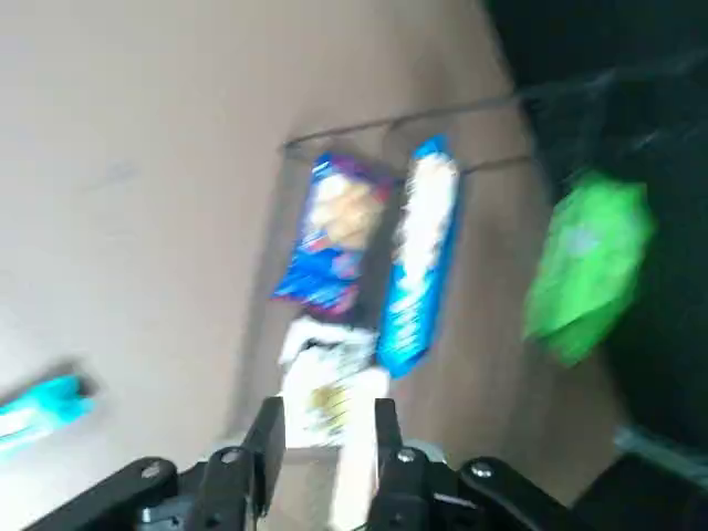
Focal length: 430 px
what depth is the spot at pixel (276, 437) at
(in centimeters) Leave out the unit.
12.8

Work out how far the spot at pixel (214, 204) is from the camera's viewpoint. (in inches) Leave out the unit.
21.0

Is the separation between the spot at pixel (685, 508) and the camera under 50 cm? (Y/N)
N

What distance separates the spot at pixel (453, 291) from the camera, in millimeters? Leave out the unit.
685

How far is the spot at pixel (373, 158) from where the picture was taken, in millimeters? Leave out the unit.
603

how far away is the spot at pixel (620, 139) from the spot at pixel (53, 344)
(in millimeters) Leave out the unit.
805

